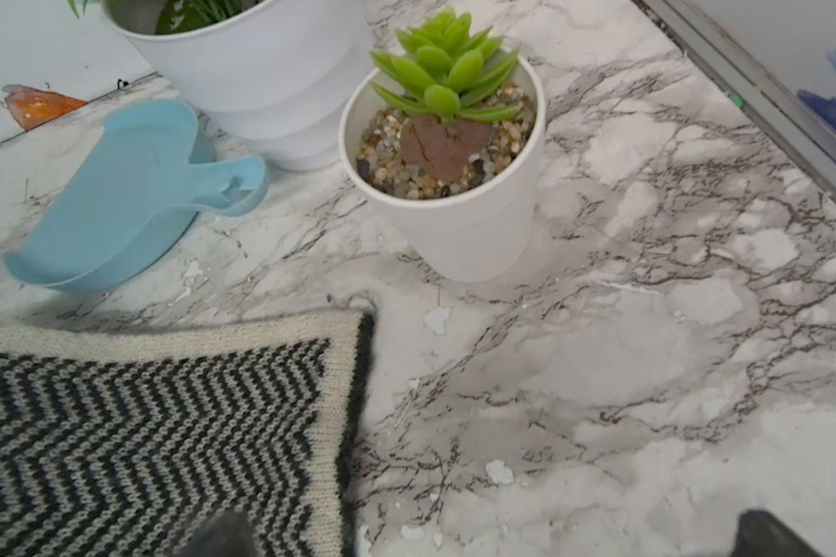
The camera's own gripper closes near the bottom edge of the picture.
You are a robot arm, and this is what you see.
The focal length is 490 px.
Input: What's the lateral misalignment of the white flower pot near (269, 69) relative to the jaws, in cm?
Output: left by 11.0 centimetres
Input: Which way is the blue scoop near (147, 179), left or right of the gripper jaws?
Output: left
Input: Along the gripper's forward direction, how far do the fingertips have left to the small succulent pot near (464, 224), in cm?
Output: 13.1 centimetres
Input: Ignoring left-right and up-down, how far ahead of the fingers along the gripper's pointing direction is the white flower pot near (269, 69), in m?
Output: 0.202 metres
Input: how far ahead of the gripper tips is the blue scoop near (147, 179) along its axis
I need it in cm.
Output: 26.5 centimetres
